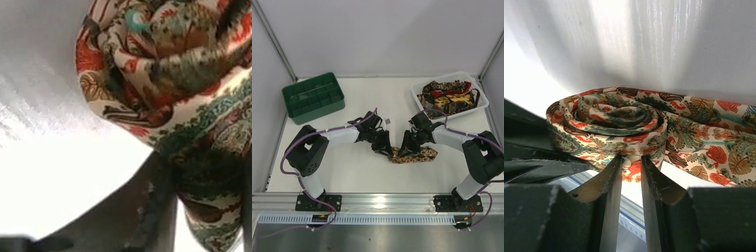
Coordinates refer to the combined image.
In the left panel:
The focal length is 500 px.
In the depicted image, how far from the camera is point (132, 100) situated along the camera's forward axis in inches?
4.91

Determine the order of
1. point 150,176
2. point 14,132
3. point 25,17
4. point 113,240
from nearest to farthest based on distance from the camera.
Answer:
point 113,240 < point 150,176 < point 25,17 < point 14,132

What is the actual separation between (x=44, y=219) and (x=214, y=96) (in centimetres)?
10.0

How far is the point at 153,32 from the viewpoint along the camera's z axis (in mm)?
119

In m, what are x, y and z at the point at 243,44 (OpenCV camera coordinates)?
(0.027, -0.019, 0.112)

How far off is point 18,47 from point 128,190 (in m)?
0.059

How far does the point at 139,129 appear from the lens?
0.122 meters

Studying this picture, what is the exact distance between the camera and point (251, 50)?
11.4 cm

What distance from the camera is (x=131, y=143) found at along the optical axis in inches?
7.77

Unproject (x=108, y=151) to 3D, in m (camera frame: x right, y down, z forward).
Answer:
(-0.006, 0.009, 0.191)

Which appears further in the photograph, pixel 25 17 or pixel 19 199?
pixel 19 199

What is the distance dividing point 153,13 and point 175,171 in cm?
4.0

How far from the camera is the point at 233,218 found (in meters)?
0.140

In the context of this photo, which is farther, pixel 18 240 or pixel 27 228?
pixel 27 228

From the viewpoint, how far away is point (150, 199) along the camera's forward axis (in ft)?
0.327

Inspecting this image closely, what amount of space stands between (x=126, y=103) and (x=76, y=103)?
4.6 cm

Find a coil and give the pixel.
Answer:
(185, 28)

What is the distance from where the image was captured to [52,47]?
5.89 inches
